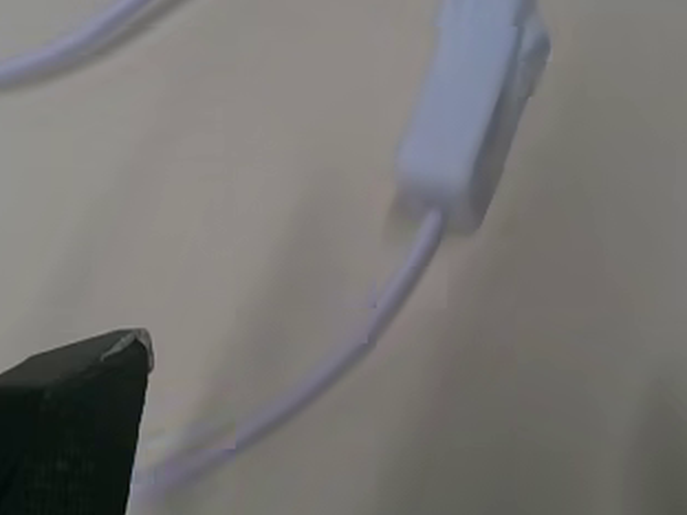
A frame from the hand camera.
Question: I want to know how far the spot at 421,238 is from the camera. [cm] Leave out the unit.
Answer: 15.7

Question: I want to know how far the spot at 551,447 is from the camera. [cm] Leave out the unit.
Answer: 13.8

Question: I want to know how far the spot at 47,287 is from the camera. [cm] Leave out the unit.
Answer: 17.3

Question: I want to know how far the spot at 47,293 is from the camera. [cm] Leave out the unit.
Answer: 17.2

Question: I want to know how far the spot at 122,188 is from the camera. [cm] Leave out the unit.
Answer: 17.9

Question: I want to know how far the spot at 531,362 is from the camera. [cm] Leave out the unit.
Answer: 14.4

